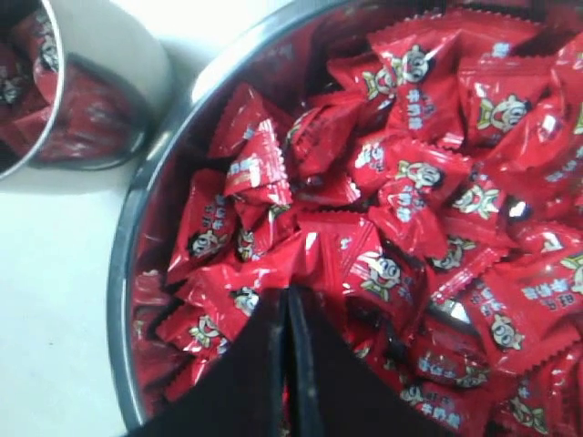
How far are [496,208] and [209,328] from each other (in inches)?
4.49

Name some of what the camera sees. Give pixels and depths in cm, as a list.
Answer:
- small shiny red wrapped candies (401,182): 14.4 cm
- wide shallow steel bowl (123,274): 16.3 cm

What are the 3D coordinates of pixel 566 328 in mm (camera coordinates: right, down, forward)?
(90, 42, 148)

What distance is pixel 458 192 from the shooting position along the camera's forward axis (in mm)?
152

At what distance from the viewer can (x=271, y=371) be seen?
0.08 meters

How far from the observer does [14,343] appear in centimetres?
22.1

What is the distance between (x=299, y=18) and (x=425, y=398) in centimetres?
13.8

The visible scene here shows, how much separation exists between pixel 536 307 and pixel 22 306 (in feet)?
0.72

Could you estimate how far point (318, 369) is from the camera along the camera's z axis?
0.08 m

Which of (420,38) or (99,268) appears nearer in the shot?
(420,38)

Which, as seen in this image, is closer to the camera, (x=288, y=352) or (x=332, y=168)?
(x=288, y=352)

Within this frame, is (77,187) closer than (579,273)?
No

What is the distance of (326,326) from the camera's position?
9.4cm

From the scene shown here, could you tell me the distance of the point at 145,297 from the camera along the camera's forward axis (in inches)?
6.74

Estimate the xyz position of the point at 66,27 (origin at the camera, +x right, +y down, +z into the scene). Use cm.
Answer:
(-5.9, -4.5, 11.9)

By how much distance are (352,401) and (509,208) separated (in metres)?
0.11

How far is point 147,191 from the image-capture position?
6.26 inches

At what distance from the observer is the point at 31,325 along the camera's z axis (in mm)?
218
